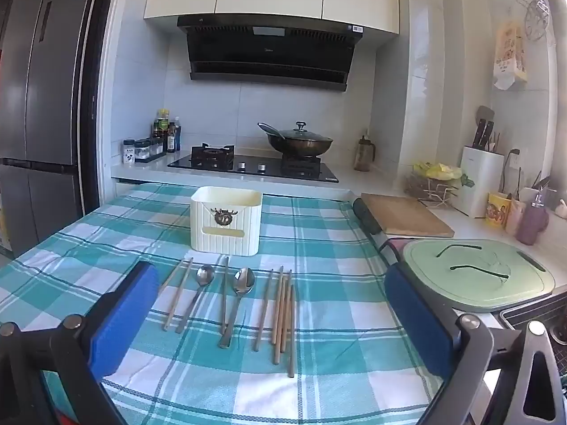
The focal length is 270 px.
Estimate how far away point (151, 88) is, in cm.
134.6
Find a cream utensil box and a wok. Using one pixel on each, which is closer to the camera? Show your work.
Cream utensil box: pixel (224, 216), depth ≈ 58.4 cm
Wok: pixel (298, 141), depth ≈ 117.8 cm
Comparison: 58.4 < 117.8
Closer: cream utensil box
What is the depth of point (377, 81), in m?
1.39
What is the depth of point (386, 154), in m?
1.24
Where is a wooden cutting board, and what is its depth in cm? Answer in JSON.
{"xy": [400, 216], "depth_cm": 71.4}
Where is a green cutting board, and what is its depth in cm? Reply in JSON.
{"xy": [477, 274], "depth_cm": 40.0}
